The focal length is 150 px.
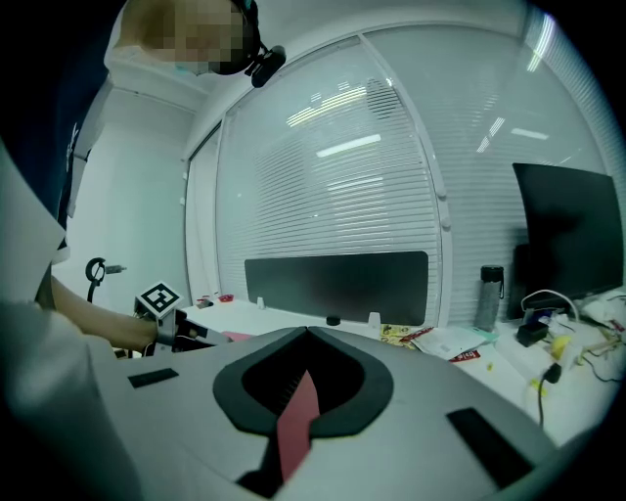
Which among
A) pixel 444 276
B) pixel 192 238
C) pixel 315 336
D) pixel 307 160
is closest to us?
pixel 315 336

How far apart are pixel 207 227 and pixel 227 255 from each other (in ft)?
1.910

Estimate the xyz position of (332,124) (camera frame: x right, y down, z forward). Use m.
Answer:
(0.097, -0.560, 0.514)

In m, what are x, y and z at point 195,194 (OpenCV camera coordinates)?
(-1.272, -0.672, 1.337)

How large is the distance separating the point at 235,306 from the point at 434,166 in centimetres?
104.9

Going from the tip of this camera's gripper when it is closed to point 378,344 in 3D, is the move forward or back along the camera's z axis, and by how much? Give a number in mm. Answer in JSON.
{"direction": "back", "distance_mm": 32}

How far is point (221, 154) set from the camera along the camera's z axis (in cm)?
94.6

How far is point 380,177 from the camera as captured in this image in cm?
44.5

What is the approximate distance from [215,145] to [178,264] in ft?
4.434

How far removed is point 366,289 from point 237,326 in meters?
0.507

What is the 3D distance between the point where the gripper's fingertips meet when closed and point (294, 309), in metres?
0.537

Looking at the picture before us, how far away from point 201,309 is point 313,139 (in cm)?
101.8

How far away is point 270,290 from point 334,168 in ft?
1.938

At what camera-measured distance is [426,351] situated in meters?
0.259

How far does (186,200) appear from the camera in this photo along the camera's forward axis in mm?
1435

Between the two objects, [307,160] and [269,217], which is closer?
[307,160]

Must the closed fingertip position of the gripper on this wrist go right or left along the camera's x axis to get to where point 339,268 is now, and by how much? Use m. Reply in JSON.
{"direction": "right", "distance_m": 0.110}

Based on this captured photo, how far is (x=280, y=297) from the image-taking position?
25.31 inches

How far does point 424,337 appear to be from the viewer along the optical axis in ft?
1.067

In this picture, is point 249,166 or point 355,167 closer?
point 355,167

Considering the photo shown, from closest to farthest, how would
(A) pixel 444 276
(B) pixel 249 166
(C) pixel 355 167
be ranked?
(A) pixel 444 276, (C) pixel 355 167, (B) pixel 249 166

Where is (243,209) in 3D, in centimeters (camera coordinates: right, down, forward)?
(-38.6, -25.9, 79.5)

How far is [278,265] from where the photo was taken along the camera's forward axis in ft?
2.073

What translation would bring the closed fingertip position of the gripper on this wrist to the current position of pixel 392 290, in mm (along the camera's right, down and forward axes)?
(262, 56, 307)

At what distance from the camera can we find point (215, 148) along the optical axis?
3.685 ft

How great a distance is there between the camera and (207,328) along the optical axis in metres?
0.219

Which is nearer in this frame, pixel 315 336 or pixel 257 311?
pixel 315 336
